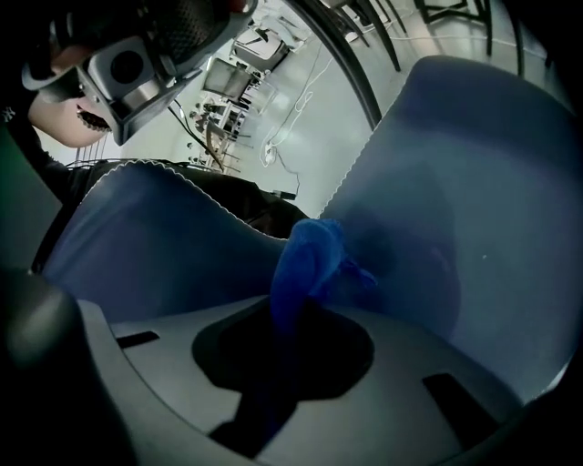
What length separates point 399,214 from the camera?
11.3 cm

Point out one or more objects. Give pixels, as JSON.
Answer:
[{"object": "seat", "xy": [456, 181]}, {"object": "blue cloth", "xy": [313, 260]}]

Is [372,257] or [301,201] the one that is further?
[301,201]

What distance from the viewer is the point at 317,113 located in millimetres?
808

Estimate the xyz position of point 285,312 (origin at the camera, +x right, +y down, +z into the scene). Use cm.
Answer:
(-0.3, 6.3, 9.4)

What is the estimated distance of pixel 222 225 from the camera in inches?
5.62

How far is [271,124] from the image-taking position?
133.0 cm

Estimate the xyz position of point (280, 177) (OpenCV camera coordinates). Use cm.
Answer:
(-7.6, -41.9, 105.8)

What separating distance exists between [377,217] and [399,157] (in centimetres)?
7.0

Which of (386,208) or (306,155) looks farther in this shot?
(306,155)

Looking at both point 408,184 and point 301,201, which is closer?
point 408,184

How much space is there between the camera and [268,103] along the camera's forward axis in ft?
4.971

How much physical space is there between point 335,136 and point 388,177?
765mm

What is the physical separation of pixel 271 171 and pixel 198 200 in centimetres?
114.2

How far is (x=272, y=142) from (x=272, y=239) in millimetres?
1370

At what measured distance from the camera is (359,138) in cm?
57.8

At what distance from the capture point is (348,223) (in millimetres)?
155

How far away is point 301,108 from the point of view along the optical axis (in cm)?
95.3
